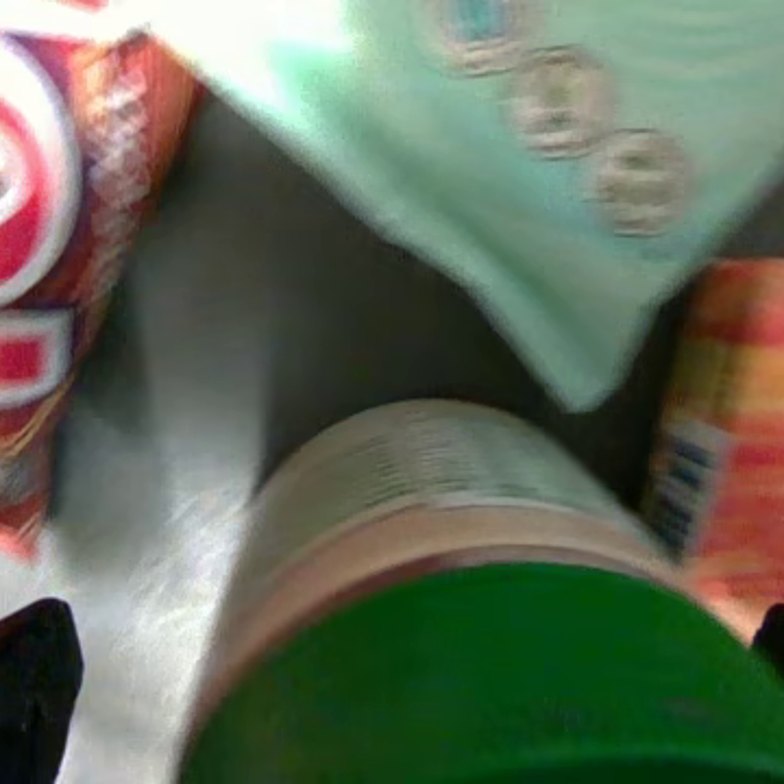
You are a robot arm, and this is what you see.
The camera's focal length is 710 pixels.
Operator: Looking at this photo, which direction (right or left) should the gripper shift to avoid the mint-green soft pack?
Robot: Left.
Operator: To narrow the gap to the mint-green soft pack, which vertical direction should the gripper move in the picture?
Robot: Up.
